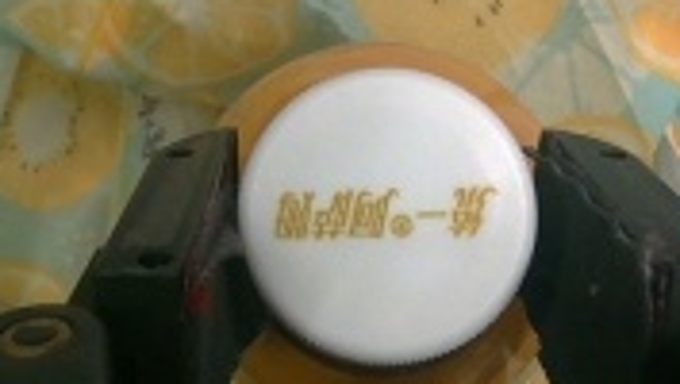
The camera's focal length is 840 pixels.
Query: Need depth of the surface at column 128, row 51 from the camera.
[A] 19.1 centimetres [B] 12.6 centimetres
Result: A
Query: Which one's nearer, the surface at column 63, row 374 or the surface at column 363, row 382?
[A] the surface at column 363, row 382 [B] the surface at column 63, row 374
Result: B
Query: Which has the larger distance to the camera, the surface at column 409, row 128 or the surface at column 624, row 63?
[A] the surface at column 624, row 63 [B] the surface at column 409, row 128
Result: A
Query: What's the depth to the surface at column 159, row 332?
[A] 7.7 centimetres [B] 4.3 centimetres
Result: A
